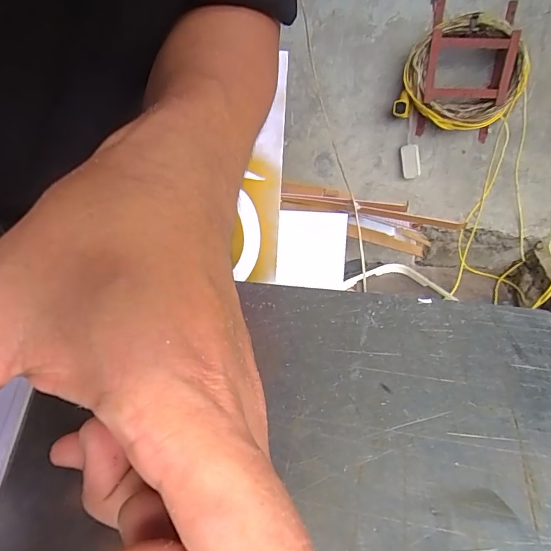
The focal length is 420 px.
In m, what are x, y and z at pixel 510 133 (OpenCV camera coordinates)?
(0.800, -0.483, 1.440)

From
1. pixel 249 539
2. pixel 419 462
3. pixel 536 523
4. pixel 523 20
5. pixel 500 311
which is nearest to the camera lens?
pixel 249 539

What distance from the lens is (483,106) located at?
1.386 metres

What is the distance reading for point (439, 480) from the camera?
0.490 ft

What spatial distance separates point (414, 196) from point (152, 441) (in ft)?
5.383

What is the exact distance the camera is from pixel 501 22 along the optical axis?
1.360m

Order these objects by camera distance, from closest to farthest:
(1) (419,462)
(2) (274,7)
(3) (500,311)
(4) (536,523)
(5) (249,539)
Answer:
(5) (249,539) < (4) (536,523) < (1) (419,462) < (3) (500,311) < (2) (274,7)

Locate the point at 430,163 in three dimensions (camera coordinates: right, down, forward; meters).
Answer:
(0.576, -0.416, 1.572)

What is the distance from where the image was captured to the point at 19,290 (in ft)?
0.342

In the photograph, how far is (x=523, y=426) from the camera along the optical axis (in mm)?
167

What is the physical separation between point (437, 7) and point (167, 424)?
1675 mm

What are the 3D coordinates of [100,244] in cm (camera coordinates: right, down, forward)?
(-4.4, -0.8, 10.7)

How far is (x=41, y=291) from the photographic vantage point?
0.103 metres

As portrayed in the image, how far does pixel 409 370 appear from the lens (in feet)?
0.641

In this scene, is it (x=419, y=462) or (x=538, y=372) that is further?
(x=538, y=372)

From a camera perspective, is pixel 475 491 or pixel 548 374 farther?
pixel 548 374

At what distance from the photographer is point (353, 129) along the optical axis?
1557mm

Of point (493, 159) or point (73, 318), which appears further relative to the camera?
point (493, 159)

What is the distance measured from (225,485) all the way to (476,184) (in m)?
1.689

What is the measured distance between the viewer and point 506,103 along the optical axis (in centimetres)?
135.4

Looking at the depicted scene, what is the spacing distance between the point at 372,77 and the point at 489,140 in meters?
0.470

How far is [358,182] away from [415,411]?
150.5 centimetres

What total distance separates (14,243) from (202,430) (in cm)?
6.9
